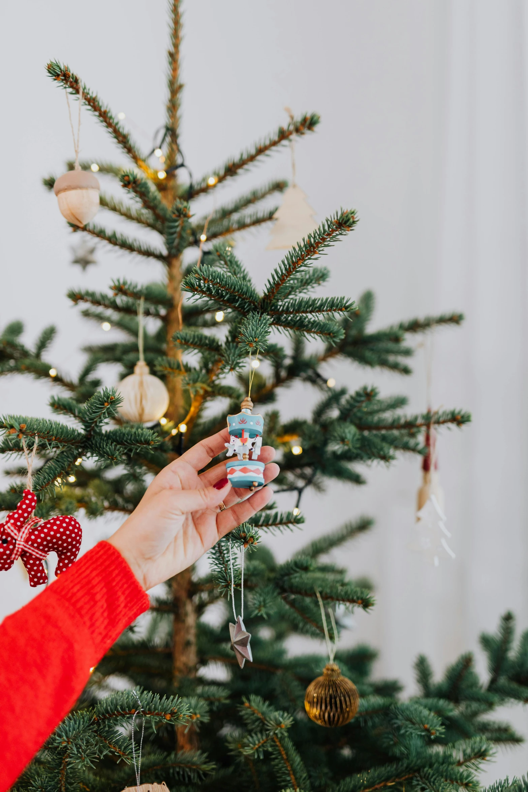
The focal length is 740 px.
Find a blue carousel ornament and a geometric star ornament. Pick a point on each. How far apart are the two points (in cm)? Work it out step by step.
Blue carousel ornament: at (245, 447), depth: about 57.8 cm
Geometric star ornament: at (241, 642), depth: about 60.6 cm
Offset in the image plane: about 16.1 cm
Depth offset = 60.6 - 57.8 = 2.8 cm
Total distance = sqrt(offset in the image plane^2 + depth offset^2) = sqrt(16.1^2 + 2.8^2) = 16.3 cm
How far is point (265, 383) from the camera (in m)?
0.85
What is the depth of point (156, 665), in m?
0.83
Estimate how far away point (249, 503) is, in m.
0.62
